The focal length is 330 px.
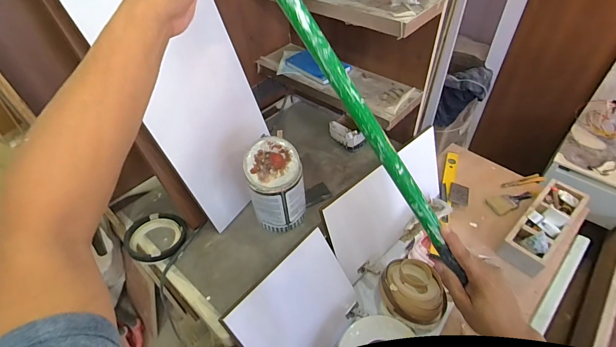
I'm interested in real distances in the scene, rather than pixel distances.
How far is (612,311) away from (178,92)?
5.357ft

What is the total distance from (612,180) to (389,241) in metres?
1.114

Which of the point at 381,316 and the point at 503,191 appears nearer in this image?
the point at 381,316

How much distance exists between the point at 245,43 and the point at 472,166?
1.141m

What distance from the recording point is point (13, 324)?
0.773ft

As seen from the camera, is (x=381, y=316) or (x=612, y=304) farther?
(x=612, y=304)

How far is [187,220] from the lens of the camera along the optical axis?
1.030 meters

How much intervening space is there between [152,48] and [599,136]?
2064 mm

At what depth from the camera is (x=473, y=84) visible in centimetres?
174.7

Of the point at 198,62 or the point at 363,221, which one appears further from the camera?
the point at 363,221

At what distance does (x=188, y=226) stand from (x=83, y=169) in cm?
79.2

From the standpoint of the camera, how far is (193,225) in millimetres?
1036

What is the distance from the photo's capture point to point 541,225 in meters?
1.186

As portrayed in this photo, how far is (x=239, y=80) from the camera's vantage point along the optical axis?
98.1cm

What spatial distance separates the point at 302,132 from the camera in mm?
1379

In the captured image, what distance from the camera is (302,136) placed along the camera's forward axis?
4.468 ft

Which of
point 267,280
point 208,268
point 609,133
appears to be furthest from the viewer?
point 609,133

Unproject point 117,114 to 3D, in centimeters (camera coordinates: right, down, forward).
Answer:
(-18.2, -5.7, 31.1)

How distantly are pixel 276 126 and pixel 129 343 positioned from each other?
1.223 metres

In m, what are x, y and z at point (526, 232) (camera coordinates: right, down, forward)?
(0.803, 0.217, 1.198)

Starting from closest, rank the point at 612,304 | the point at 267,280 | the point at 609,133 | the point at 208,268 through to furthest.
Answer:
the point at 267,280 < the point at 208,268 < the point at 612,304 < the point at 609,133

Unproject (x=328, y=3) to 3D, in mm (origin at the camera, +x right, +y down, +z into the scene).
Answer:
(57, -468, 895)

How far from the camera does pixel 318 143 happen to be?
133.4cm
